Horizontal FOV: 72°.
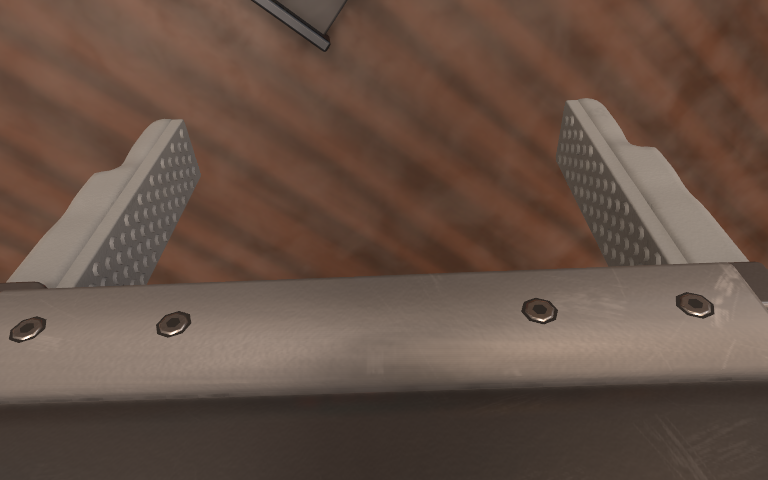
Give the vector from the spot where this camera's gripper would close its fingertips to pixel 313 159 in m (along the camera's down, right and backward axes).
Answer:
(-0.033, -0.053, -0.259)

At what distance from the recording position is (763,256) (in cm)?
53.4

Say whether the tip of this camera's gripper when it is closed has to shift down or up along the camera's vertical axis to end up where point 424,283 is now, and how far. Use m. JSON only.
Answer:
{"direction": "down", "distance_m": 0.037}

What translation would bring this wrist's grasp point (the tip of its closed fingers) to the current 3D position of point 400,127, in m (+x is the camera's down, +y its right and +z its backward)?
(-0.057, 0.016, -0.254)

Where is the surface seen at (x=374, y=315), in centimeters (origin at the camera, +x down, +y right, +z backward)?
(1.0, -0.1, -7.3)

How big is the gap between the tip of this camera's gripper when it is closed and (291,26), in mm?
223

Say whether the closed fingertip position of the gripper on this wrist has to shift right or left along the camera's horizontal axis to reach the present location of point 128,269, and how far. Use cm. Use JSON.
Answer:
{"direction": "left", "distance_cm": 5.5}

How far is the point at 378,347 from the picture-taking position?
69 millimetres

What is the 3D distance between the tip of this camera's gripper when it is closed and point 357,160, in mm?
267

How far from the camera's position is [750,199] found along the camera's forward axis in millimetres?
494

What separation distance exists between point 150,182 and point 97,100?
0.295m

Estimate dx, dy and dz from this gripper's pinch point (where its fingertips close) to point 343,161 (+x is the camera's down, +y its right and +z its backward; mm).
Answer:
(-32, -29, -263)

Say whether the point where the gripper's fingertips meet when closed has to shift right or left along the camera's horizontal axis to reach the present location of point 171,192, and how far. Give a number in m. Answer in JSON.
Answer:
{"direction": "left", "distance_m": 0.055}

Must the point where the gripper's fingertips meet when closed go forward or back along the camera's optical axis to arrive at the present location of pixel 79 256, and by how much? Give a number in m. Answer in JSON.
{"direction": "back", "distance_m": 0.053}

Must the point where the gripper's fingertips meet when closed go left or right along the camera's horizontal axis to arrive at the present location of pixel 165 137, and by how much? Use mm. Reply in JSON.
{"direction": "left", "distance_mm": 58}

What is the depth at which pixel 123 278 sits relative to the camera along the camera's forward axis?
119 mm

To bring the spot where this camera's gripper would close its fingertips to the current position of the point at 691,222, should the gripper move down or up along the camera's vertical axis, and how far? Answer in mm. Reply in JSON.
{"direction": "down", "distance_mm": 27}

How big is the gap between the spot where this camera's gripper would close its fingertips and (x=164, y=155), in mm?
60

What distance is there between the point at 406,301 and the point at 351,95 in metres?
0.343

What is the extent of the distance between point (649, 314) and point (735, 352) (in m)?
0.010
